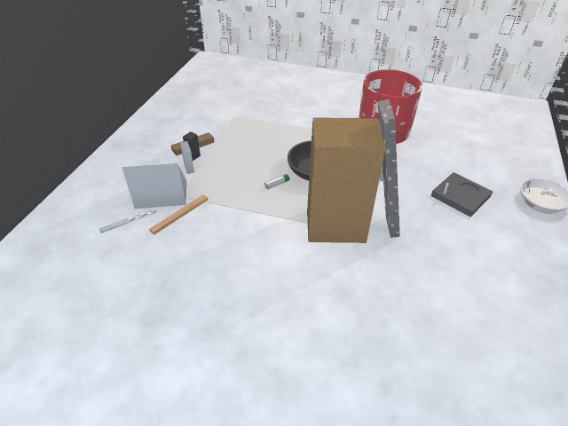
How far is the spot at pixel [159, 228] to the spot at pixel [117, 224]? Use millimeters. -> 76 mm
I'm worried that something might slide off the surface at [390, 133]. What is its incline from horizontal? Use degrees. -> 90 degrees
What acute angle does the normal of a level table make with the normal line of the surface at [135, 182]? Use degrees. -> 90 degrees
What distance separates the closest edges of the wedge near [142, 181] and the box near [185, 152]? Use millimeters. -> 22 mm
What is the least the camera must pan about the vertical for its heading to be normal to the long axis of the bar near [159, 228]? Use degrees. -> 48 degrees
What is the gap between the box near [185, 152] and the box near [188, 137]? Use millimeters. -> 7 mm
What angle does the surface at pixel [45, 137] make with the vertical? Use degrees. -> 0 degrees
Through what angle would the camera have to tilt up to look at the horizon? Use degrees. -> 44 degrees
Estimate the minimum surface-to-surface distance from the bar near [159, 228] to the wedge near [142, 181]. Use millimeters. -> 9 mm
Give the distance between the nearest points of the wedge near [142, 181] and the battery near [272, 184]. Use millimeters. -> 151 mm
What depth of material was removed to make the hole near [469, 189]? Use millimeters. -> 4 mm
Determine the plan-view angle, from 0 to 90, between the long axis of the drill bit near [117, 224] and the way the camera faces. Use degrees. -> 58 degrees
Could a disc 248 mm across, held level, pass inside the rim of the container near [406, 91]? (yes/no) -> No
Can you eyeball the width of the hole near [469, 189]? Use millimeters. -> 38 mm
